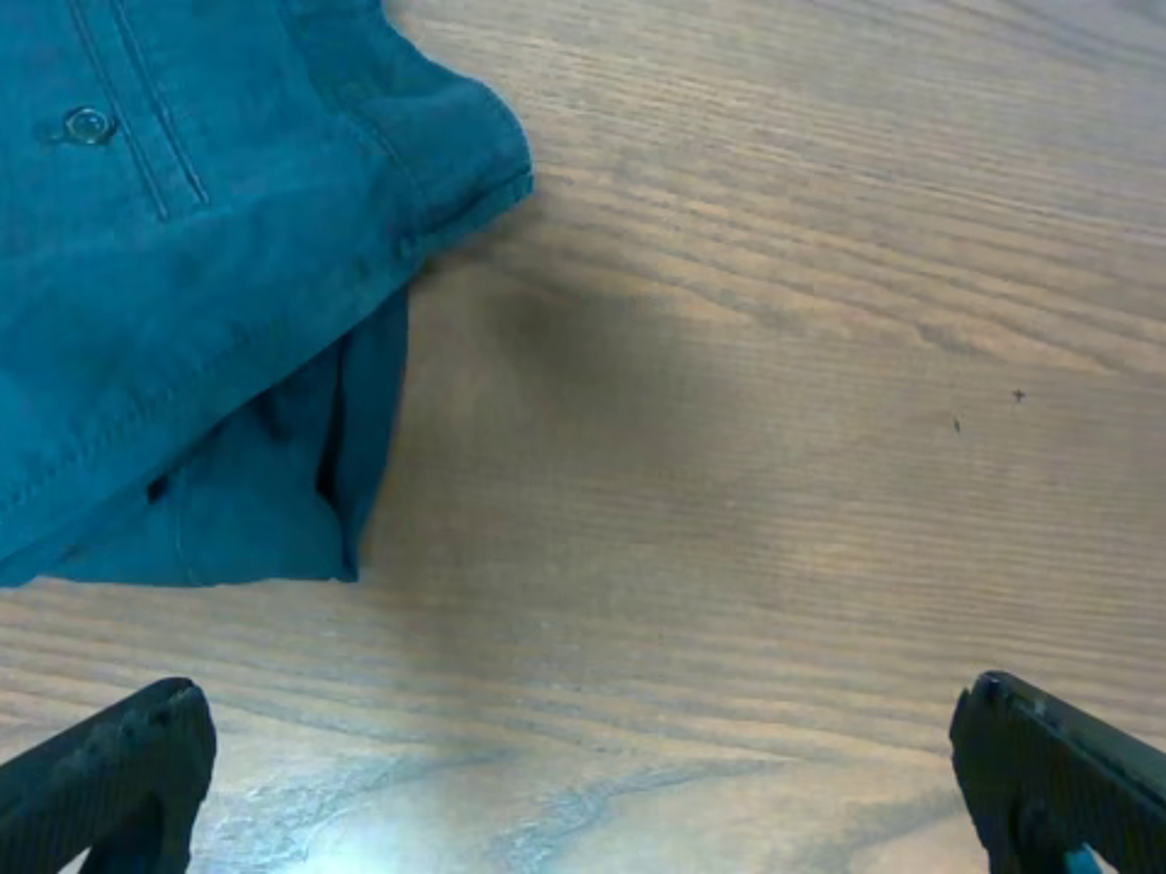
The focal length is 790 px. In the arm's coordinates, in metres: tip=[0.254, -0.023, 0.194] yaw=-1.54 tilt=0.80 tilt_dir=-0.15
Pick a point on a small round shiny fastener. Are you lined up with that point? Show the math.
Small round shiny fastener: pixel (86, 122)
Going straight down, the gripper lands at: (479, 711)
Error right in the image ≈ -0.142 m
Error up in the image ≈ 0.181 m
Image right, in the arm's axes = (cos(yaw), sin(yaw)) = (cos(-1.54), sin(-1.54)) = (0.031, -1.000)
Image up, in the arm's axes = (-sin(yaw), cos(yaw)) = (1.000, 0.031)
Move = error right × image right + error up × image up = -0.142 × (0.031, -1.000) + 0.181 × (1.000, 0.031) = (0.177, 0.148) m
Target = tip + move = (0.254, -0.023) + (0.177, 0.148) = (0.431, 0.125) m
Distance to move = √(0.177² + 0.148²) = 0.231 m
Lined up (within 0.02 m)? 0.231 ≥ 0.02, so no
